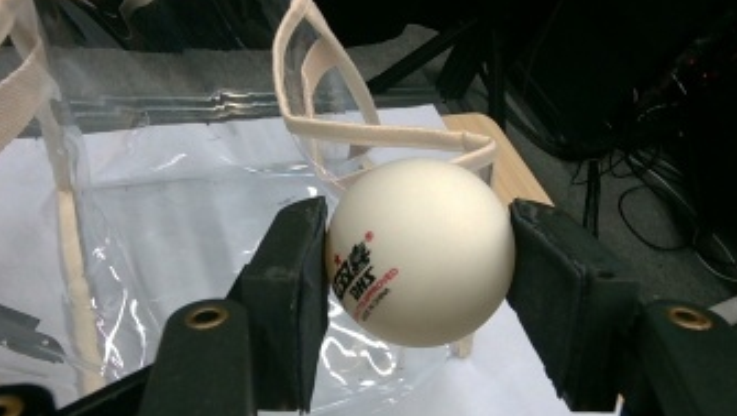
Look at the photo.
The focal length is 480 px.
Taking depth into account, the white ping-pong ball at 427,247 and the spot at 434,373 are 0.293 meters apart.
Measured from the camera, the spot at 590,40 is 1.324 meters away.
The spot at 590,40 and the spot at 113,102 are 1.363 meters apart.
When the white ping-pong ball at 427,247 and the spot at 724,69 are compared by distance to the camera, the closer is the white ping-pong ball at 427,247.
